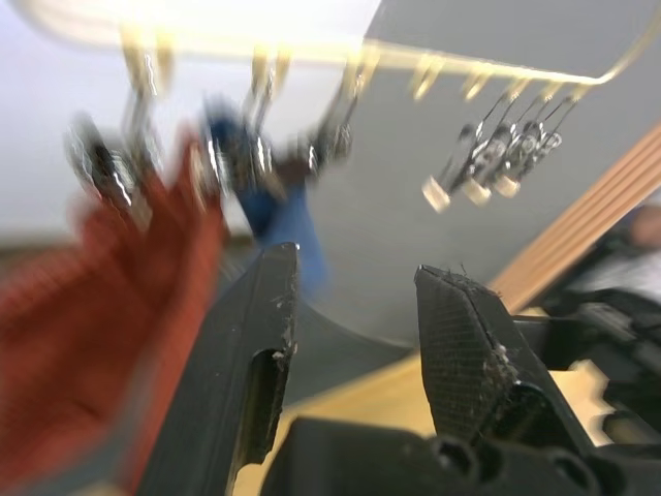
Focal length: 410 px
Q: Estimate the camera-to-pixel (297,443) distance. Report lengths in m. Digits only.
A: 0.051
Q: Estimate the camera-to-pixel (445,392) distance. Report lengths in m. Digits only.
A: 0.079
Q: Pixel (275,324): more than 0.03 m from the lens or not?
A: yes
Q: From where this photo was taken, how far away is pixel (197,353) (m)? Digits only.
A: 0.065
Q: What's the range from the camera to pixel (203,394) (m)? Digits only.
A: 0.058
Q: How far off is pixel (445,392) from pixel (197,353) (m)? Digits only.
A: 0.047
